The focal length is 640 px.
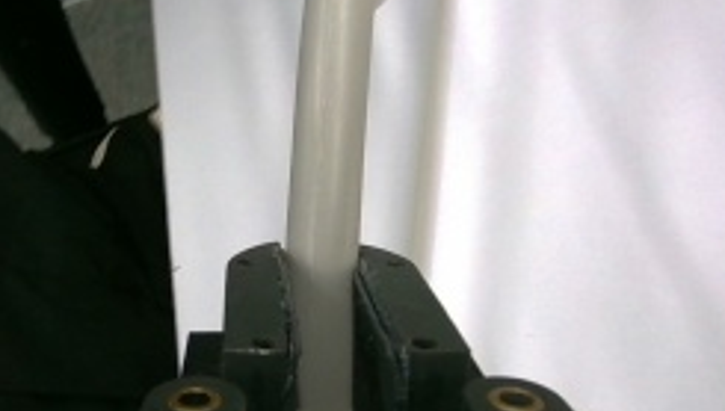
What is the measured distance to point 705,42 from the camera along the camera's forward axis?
0.231 m

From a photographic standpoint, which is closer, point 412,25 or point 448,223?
point 448,223

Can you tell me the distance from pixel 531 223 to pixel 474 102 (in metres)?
0.050

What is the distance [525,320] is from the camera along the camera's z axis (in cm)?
19.4

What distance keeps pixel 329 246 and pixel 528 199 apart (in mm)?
132

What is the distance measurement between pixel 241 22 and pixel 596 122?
14.5 centimetres

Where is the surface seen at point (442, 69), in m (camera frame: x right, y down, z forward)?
(0.028, -0.048, 0.244)

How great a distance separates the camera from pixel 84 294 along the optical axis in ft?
0.870

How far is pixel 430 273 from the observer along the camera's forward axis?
0.206 m

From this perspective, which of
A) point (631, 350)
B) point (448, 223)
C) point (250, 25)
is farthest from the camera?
point (250, 25)

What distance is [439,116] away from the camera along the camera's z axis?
0.768ft

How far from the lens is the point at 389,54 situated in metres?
0.252

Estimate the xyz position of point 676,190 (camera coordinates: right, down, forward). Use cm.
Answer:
(9.1, -0.4, 20.8)

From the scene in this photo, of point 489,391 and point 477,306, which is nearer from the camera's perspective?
point 489,391

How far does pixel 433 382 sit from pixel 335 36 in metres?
0.051

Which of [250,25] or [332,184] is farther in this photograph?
[250,25]

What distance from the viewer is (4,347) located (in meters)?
0.235

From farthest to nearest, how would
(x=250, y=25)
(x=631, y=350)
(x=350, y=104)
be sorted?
(x=250, y=25) > (x=631, y=350) > (x=350, y=104)

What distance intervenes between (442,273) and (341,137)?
4.67 inches

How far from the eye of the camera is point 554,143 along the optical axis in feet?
0.727

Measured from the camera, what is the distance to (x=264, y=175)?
0.234 m

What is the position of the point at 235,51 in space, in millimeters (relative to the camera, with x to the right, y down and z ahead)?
(-53, -63, 267)

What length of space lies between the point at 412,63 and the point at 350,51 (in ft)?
0.510
